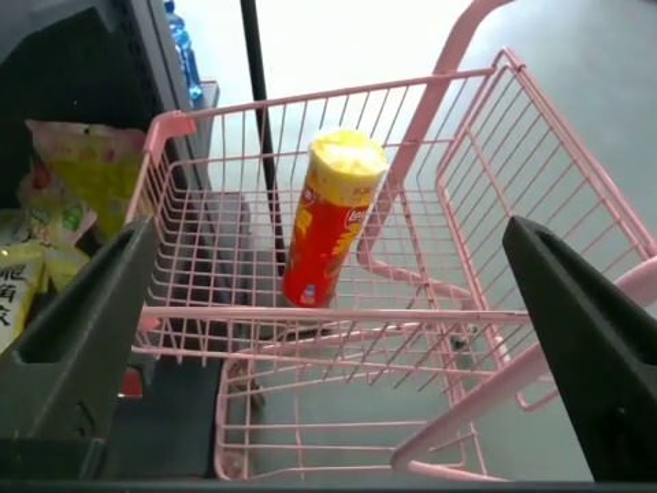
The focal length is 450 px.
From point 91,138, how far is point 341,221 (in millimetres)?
366

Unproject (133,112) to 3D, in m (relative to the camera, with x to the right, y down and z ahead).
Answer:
(-0.266, -0.182, 0.586)

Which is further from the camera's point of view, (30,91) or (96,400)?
(30,91)

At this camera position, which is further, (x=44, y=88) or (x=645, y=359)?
(x=44, y=88)

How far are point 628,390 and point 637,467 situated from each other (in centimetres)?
1.2

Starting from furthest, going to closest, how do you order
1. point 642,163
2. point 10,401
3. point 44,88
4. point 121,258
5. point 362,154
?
point 642,163 > point 44,88 > point 362,154 > point 121,258 > point 10,401

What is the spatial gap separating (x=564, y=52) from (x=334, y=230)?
2.290 metres

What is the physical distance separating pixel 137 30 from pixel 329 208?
335 mm

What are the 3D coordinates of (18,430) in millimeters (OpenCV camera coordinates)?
(-44, 26, 60)

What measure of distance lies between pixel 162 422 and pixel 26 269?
0.406 m

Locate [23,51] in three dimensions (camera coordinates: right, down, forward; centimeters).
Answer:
(-37.3, -23.9, 51.3)

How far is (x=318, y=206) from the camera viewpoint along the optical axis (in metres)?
0.410

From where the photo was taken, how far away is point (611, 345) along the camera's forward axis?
0.263 ft

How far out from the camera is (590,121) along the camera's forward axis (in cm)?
184.3

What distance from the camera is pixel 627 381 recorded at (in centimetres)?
7.6

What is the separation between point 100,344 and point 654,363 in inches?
3.94

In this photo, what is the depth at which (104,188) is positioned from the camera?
1.890 ft

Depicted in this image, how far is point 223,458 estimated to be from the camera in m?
0.817

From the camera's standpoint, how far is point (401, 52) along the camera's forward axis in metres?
2.124

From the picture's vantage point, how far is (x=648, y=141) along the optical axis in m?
1.768

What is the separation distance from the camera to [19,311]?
21.74 inches

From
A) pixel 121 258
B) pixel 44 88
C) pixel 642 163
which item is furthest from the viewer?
pixel 642 163

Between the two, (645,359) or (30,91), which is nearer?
(645,359)
